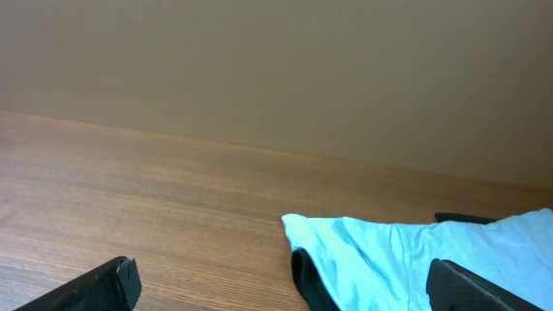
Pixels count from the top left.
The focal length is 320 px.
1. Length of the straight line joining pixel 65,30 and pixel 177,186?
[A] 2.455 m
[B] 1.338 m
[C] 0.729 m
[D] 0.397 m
D
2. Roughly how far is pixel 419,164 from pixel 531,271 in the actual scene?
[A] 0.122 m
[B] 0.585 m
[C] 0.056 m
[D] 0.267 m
D
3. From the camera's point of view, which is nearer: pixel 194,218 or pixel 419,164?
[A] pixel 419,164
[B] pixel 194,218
B
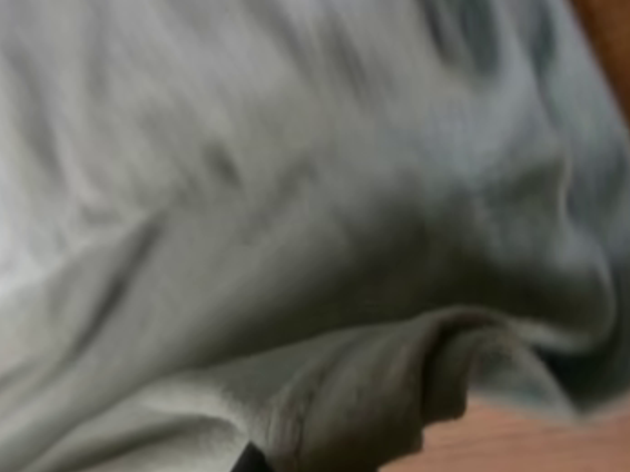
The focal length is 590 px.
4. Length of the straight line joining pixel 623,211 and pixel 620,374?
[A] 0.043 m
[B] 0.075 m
A
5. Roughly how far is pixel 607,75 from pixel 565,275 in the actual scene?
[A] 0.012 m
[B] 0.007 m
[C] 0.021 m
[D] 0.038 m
D
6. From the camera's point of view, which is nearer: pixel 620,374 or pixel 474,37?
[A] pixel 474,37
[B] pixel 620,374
A
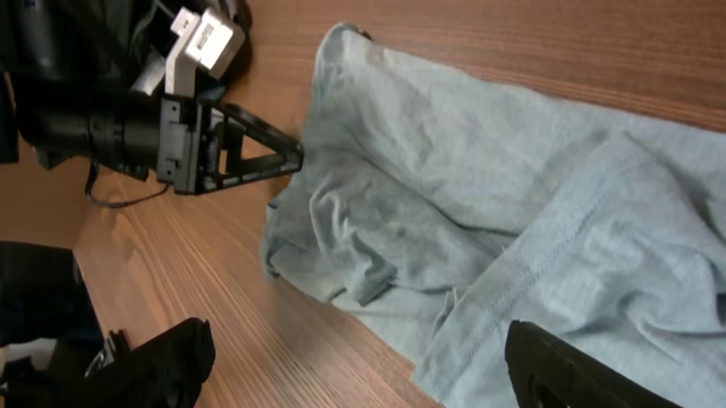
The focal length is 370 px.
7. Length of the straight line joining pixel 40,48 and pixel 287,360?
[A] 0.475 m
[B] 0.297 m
B
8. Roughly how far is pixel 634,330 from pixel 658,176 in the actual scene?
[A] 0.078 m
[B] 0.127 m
A
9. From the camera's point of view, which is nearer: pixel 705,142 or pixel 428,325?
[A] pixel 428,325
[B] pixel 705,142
B
